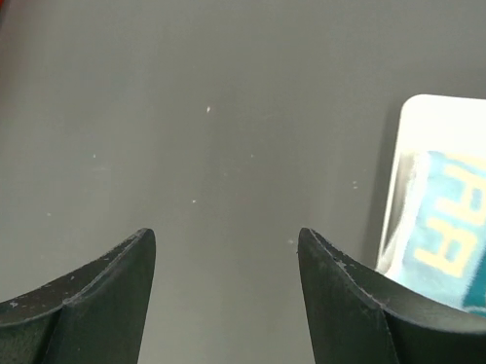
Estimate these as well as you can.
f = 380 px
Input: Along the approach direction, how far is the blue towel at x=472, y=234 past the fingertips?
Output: 7.2 cm
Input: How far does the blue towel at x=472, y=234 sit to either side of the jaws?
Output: right: 18.2 cm
